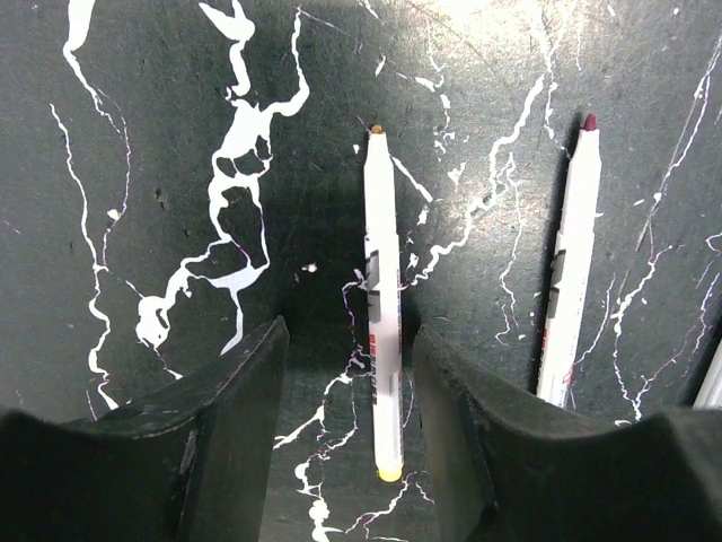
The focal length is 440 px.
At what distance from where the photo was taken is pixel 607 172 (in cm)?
12.6

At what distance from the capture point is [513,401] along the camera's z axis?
0.08m

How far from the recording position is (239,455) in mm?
91

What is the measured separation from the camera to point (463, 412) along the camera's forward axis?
0.257ft

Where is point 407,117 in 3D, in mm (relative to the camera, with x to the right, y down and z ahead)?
(15, -42, 120)

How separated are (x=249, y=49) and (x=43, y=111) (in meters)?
0.06

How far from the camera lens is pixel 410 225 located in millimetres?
133

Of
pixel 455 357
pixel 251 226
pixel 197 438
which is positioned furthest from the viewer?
pixel 251 226

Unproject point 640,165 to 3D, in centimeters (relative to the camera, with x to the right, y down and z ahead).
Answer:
(8.2, -3.1, 12.5)

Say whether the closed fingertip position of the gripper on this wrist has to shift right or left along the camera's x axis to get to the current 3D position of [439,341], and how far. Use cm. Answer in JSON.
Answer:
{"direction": "right", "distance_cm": 2.6}

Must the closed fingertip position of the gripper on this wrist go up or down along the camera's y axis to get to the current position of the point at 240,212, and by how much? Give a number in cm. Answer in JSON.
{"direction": "up", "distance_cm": 3.7}

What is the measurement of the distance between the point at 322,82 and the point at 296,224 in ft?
0.13

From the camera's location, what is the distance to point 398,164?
0.12 m

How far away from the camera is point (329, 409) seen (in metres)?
0.17

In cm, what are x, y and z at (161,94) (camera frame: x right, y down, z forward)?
(-5.1, -4.8, 11.6)

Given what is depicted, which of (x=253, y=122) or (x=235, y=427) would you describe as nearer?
(x=235, y=427)

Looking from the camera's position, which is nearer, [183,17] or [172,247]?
[183,17]

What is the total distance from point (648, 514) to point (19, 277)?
0.17 meters

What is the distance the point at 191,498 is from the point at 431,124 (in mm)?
103

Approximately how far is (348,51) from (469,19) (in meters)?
0.03

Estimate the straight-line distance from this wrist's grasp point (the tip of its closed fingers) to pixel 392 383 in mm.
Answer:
23

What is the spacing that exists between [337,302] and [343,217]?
0.03 meters

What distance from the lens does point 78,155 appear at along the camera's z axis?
0.405 feet

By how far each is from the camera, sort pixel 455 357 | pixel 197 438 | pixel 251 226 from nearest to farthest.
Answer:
1. pixel 197 438
2. pixel 455 357
3. pixel 251 226

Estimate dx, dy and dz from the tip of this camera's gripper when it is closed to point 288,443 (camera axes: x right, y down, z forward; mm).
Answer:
(-24, 47, 24)

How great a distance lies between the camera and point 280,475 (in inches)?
7.13

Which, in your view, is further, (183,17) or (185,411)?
(183,17)
